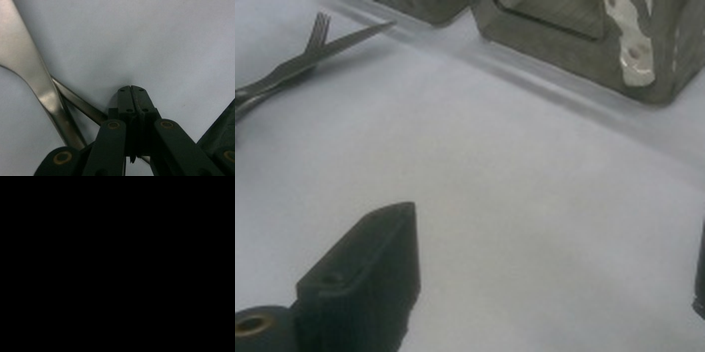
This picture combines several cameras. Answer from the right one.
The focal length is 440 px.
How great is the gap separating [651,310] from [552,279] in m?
0.043

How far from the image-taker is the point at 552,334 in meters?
0.167

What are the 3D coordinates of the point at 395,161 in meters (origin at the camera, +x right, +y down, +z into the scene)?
(-0.042, -0.008, 0.258)

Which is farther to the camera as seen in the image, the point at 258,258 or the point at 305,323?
the point at 258,258

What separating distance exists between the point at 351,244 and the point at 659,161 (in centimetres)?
16.8

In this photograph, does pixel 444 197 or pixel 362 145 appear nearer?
pixel 444 197

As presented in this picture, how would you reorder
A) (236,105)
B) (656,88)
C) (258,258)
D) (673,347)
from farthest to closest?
(236,105)
(258,258)
(656,88)
(673,347)

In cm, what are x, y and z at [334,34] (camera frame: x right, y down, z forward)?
(-11.0, -11.5, 37.7)

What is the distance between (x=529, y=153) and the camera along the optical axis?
23.1 cm

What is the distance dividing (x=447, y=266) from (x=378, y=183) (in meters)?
0.074

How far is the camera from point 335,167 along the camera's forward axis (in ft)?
0.887

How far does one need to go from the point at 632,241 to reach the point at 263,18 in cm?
40.0

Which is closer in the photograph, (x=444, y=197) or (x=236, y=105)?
(x=444, y=197)

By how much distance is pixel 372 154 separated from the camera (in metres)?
0.268

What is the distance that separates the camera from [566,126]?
23.5 centimetres

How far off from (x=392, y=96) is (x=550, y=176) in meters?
0.133

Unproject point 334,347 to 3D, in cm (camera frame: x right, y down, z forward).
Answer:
(-2.0, 2.6, 6.6)

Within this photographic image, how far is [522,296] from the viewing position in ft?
0.595

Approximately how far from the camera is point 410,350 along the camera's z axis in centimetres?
18.2

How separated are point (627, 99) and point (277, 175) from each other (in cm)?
21.4

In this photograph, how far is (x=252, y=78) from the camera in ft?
1.206

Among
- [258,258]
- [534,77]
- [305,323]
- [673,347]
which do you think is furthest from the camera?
[534,77]

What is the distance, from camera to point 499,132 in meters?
0.248
